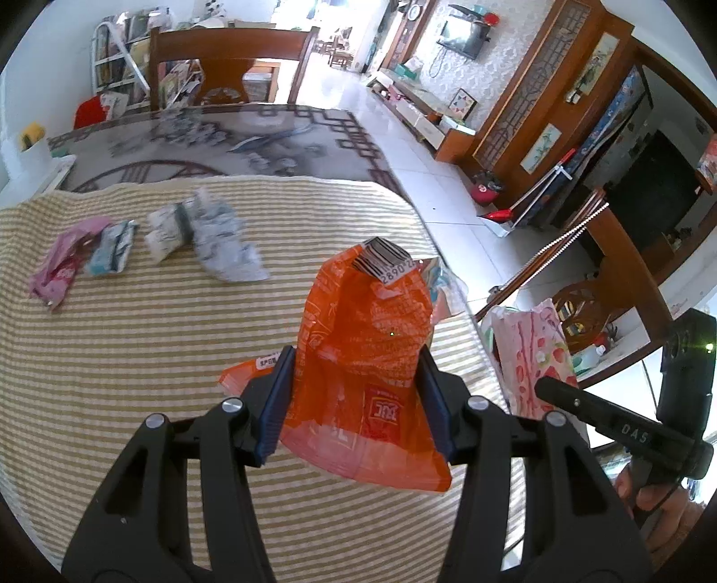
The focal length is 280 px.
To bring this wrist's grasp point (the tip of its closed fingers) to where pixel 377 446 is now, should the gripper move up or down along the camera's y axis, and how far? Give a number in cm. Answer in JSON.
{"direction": "down", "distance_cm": 2.7}

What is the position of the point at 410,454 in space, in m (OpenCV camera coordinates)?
(0.020, 0.066, 0.089)

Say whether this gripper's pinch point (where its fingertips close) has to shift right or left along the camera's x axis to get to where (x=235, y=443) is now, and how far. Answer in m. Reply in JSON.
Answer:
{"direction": "left", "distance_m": 0.033}

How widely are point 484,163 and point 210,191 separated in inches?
99.98

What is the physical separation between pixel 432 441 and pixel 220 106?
0.688m

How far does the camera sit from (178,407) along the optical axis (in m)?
0.181

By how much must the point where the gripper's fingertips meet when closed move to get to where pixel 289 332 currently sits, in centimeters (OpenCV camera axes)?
(-6.5, 1.4, 12.6)

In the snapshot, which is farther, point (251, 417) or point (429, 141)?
point (429, 141)

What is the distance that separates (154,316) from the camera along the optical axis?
21.5 cm

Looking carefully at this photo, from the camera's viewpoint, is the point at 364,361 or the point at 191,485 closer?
the point at 364,361

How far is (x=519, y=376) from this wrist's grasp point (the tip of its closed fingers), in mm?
144

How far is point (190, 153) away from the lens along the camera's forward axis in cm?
36.2

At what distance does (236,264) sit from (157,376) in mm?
131

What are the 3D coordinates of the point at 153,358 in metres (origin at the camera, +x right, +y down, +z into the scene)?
(-0.186, 0.070, 0.195)

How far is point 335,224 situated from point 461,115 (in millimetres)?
2794

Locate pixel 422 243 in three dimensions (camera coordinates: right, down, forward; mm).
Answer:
(94, -54, 385)

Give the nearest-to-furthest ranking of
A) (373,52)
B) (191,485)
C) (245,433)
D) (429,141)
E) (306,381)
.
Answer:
1. (245,433)
2. (306,381)
3. (191,485)
4. (429,141)
5. (373,52)

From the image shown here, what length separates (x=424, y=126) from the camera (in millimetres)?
2411

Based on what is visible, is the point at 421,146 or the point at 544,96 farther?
the point at 421,146

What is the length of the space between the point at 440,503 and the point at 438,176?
7.762ft

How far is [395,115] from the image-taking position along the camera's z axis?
9.199 ft

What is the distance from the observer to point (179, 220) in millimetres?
233

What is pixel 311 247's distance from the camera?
0.321 m

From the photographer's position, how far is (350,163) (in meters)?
0.460

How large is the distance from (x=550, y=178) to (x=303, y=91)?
2672mm

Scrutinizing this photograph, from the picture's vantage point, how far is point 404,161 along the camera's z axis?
213.8 cm

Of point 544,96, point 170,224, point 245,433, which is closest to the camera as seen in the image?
point 245,433
